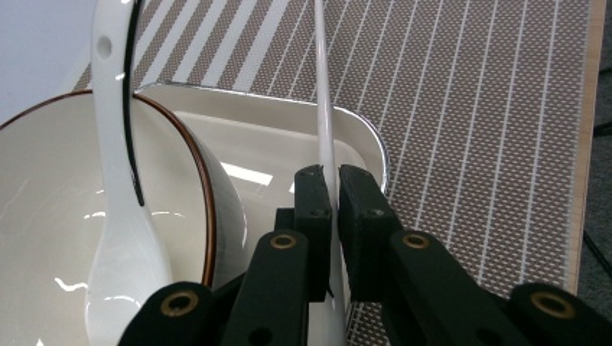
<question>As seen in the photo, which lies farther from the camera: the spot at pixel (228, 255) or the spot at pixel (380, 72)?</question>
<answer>Between the spot at pixel (228, 255) and the spot at pixel (380, 72), the greater distance from the camera belongs to the spot at pixel (380, 72).</answer>
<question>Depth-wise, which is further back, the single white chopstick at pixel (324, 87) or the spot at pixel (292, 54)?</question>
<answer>Seen from the camera, of the single white chopstick at pixel (324, 87) and the spot at pixel (292, 54) the further one is the spot at pixel (292, 54).</answer>
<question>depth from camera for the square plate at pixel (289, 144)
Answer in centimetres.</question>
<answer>The photo places the square plate at pixel (289, 144) at a depth of 15.2 cm.</answer>
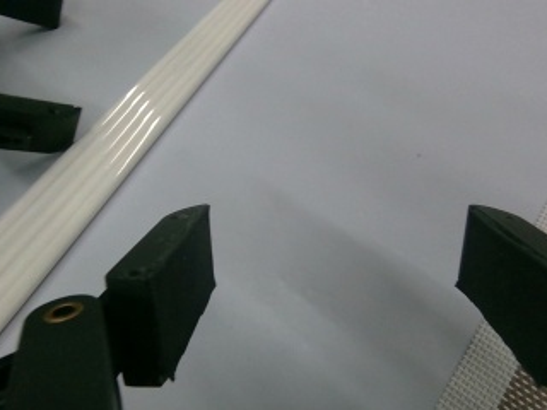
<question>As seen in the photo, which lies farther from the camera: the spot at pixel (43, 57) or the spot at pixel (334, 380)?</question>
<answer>Between the spot at pixel (43, 57) and the spot at pixel (334, 380), the greater distance from the camera belongs to the spot at pixel (43, 57).</answer>
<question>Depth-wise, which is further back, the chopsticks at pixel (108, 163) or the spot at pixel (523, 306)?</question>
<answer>Seen from the camera, of the chopsticks at pixel (108, 163) and the spot at pixel (523, 306) the further one is the chopsticks at pixel (108, 163).</answer>
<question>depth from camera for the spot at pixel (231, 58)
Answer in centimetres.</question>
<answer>The photo places the spot at pixel (231, 58) at a depth of 18.4 cm.</answer>
